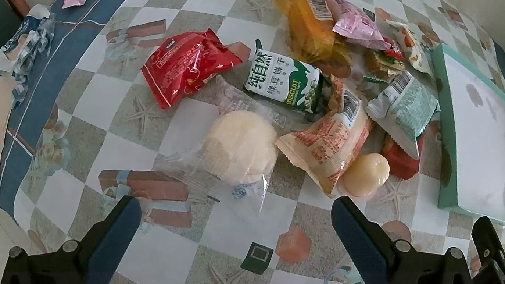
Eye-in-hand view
farther target (the red foil packet @ (187, 66), the glossy cream jelly cup @ (366, 174)): The red foil packet.
farther target (the green-and-white biscuit pack @ (281, 82), the orange-printed pouch @ (330, 145)): The green-and-white biscuit pack.
distance the red foil packet @ (187, 66) to the orange-printed pouch @ (330, 145): 13.8 cm.
required jaw opening for the red foil packet @ (187, 66): 8.1 cm.
